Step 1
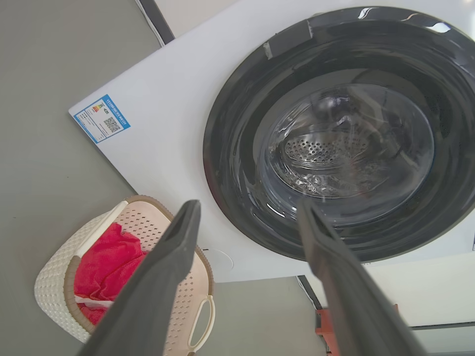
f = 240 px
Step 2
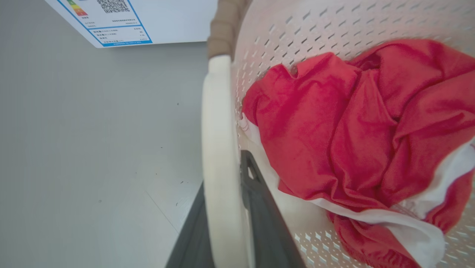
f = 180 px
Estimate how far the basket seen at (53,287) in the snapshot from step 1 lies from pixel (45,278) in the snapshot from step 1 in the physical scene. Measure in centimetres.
3.9cm.

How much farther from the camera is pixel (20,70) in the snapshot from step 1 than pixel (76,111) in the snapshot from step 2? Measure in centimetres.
28.1cm.

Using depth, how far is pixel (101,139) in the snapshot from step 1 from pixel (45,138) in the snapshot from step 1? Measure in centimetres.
10.3cm.

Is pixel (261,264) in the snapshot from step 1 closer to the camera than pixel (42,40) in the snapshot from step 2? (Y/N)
N.

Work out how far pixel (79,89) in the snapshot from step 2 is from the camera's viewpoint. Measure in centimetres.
23.9cm.

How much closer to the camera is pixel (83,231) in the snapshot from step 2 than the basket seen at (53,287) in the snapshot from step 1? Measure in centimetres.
12.3cm.

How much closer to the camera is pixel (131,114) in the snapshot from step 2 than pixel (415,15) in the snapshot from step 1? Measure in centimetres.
6.0cm.

